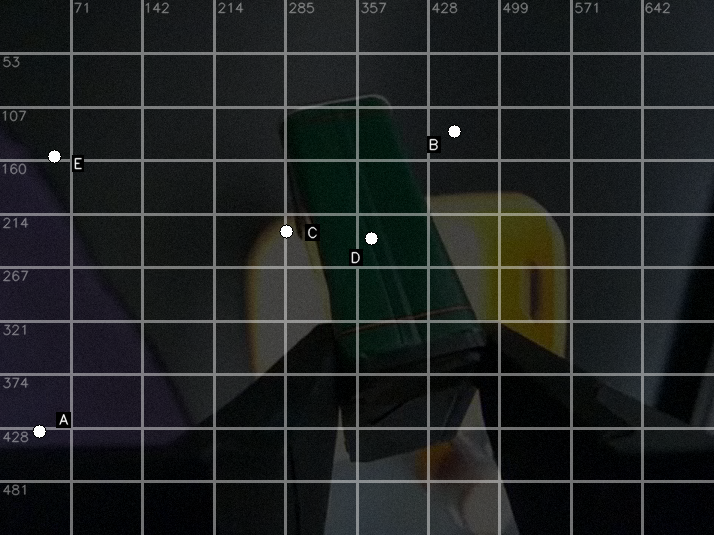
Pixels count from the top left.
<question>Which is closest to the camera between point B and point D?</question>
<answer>point D</answer>
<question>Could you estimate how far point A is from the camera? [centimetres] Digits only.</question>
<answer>23.7</answer>
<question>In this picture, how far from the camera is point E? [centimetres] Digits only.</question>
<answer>23.0</answer>
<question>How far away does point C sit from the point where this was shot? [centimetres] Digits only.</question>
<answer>26.6</answer>
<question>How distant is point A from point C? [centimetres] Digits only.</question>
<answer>15.9</answer>
